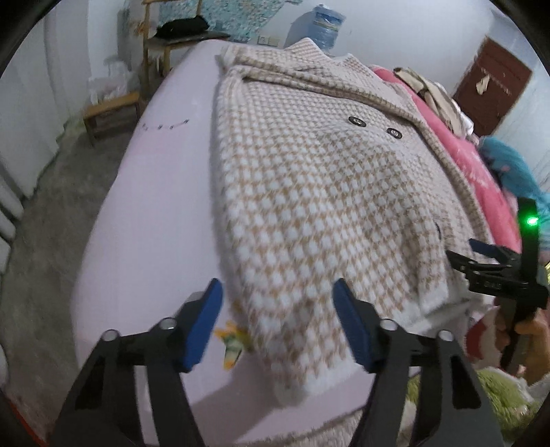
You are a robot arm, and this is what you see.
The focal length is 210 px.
Prompt: How much distance separates the camera from the point at (441, 324)?
Response: 5.9 inches

Prompt: The point at (261, 322) and the point at (308, 84): distance?
Response: 13.0 inches

Prompt: How far off is the point at (242, 279) from the point at (441, 324)?
Response: 8.0 inches

Prompt: Judging by depth only, is the point at (190, 88) nearer to the viewer than the point at (261, 322)?
Response: no

Prompt: How far does the camera sit from the point at (308, 84)?
Response: 10.7 inches

Prompt: Tell me how far into the scene the point at (116, 201) sits, measured from the camera.
Response: 5.5 inches

Prompt: For the log: distance between the point at (116, 201) and the point at (384, 222)?
Response: 9.3 inches

Prompt: What's the camera's distance to the point at (384, 222)?
Response: 6.8 inches

